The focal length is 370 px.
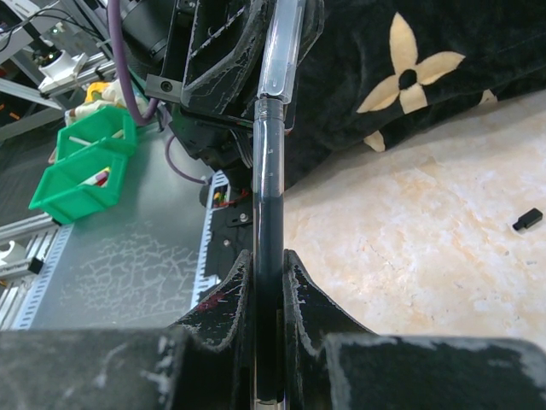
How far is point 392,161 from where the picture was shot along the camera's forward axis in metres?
0.572

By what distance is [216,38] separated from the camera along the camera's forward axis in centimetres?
16.7

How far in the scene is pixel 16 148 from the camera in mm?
3315

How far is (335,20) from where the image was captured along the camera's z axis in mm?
510

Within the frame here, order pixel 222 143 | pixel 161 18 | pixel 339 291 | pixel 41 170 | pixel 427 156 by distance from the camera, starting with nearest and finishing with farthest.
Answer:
pixel 161 18 < pixel 222 143 < pixel 339 291 < pixel 427 156 < pixel 41 170

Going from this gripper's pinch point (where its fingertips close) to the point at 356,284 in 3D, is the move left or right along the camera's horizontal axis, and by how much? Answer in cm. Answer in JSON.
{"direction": "right", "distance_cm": 10.8}

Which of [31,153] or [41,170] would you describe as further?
[31,153]

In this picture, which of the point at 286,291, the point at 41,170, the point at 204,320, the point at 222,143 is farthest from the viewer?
the point at 41,170

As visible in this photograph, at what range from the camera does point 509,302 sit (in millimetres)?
391

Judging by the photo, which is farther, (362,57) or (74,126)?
(74,126)

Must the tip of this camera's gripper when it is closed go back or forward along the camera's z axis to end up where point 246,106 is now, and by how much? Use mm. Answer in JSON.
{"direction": "forward", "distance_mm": 33}

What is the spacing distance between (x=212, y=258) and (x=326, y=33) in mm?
373

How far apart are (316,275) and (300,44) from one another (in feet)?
1.342

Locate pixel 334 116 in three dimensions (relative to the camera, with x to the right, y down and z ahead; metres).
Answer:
(0.089, -0.127, 0.531)

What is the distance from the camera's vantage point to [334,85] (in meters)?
0.514

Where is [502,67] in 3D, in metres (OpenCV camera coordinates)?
(0.296, -0.177, 0.463)

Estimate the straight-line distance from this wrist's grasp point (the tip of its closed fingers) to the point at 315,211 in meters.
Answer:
0.432

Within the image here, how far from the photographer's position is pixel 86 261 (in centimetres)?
71.1

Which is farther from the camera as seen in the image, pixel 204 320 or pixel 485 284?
pixel 485 284

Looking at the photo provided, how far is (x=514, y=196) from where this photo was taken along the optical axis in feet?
1.506

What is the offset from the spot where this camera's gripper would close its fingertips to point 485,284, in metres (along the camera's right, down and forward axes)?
(0.244, 0.069, 0.264)

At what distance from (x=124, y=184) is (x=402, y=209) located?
59.4 cm

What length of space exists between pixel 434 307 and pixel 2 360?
453mm

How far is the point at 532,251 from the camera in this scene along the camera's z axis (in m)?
0.412

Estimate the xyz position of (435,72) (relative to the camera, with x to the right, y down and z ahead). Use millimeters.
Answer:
(215, -175, 480)

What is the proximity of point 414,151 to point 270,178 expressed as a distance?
508mm

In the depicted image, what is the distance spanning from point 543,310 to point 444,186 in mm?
197
